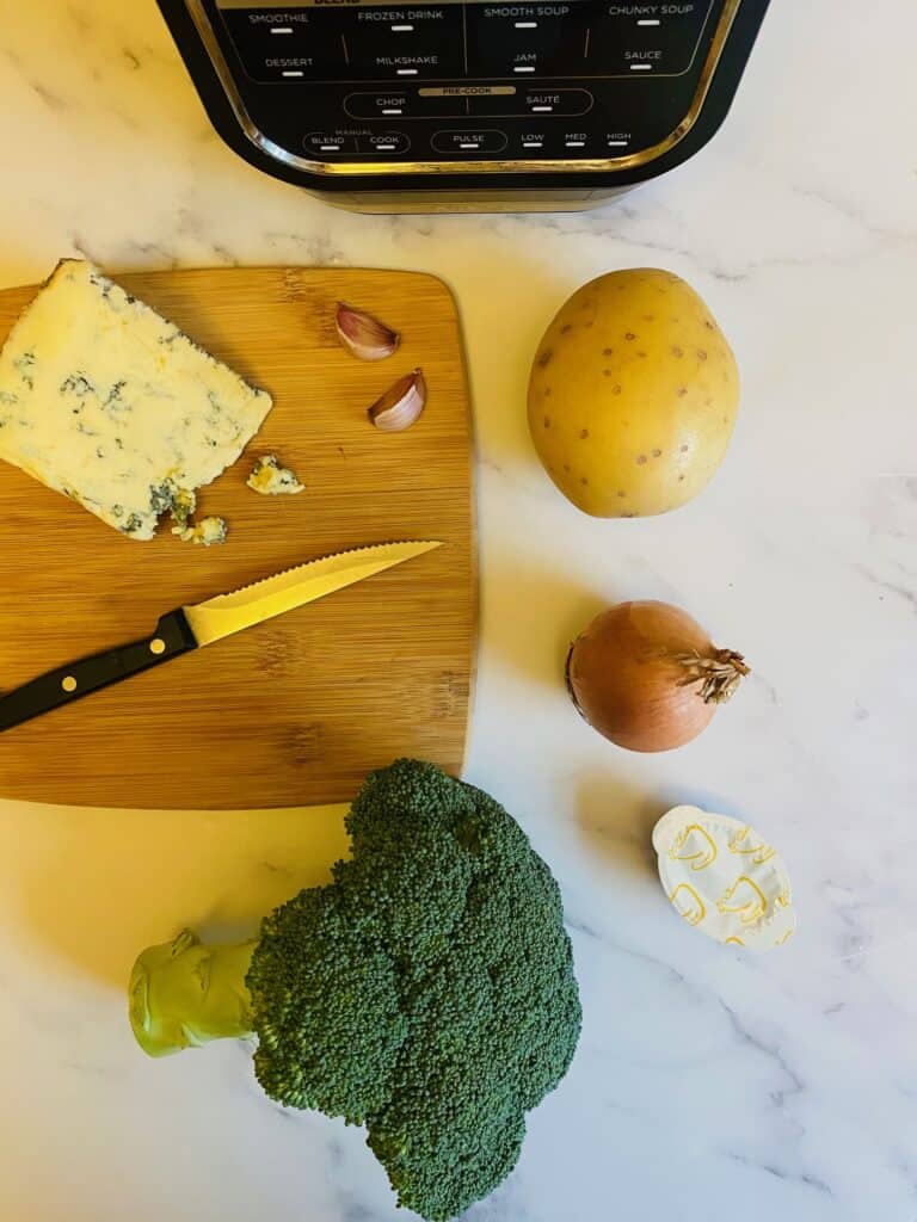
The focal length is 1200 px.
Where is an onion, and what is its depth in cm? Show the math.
Position in the image: (650, 676)
Edge pixels: (566, 666), (737, 685)
Span in pixels = √((737 − 566)² + (685 − 666)²) = 172 px
Actual span ≈ 7.3 cm
Distance from the camera = focal length × actual span / span in pixels = 1200 × 7.3 / 172 = 50.9 cm
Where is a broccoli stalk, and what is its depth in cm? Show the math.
Position in the image: (190, 995)
Edge pixels: (131, 1022), (250, 966)
Span in pixels = √((250 − 131)² + (1022 − 966)²) = 132 px
Actual span ≈ 5.9 cm
Distance from the camera = focal length × actual span / span in pixels = 1200 × 5.9 / 132 = 53.6 cm
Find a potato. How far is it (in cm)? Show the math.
Position in the image: (633, 395)
Edge pixels: (621, 517), (646, 267)
Span in pixels = √((646 − 621)² + (517 − 267)²) = 251 px
Actual span ≈ 9.9 cm
Distance from the camera = focal length × actual span / span in pixels = 1200 × 9.9 / 251 = 47.3 cm
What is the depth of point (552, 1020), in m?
0.52
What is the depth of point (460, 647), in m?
0.55
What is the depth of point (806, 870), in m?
0.56
